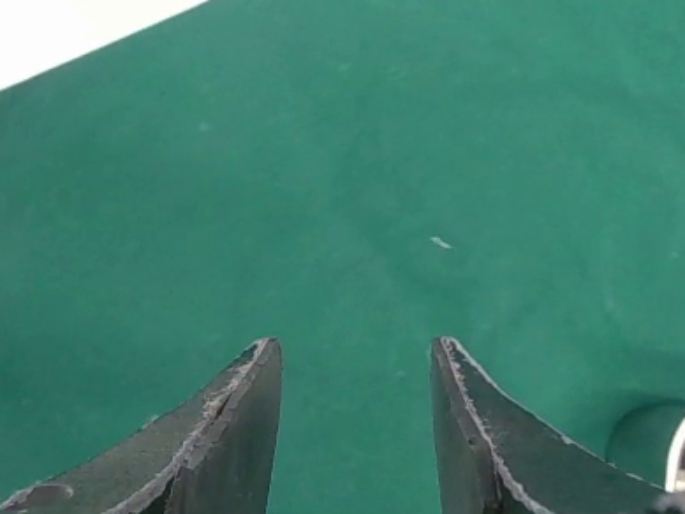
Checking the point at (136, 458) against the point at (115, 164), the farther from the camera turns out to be the point at (115, 164).
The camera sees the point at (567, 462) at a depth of 0.081 metres.
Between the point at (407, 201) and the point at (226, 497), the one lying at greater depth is the point at (407, 201).
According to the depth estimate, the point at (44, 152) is 0.233 metres from the camera.
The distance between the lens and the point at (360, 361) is 0.255 metres.
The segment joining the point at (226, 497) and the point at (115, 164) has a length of 0.170 metres.
